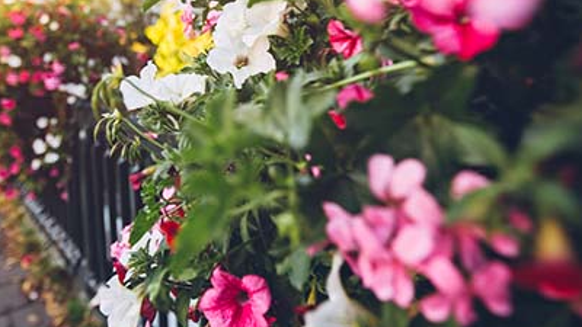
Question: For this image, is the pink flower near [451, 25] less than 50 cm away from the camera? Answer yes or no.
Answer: yes

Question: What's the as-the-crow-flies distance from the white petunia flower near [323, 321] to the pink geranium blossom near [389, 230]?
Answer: about 8.5 cm

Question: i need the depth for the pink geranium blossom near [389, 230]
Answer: about 30.8 cm

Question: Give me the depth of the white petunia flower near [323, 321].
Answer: about 34.5 cm

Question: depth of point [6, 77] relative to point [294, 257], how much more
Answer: about 135.6 cm

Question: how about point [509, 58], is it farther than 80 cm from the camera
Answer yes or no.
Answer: no

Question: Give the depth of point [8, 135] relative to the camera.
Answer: about 169.5 cm

